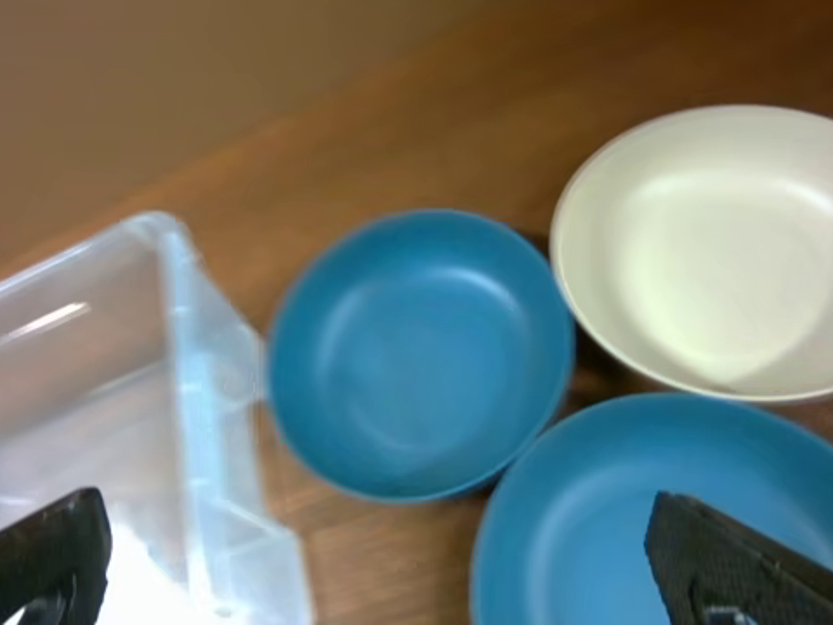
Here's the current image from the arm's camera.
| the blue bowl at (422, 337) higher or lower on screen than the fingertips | higher |
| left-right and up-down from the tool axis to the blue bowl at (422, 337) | 0.020 m to the right / 0.115 m down |
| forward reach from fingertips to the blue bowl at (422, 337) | 0.290 m |
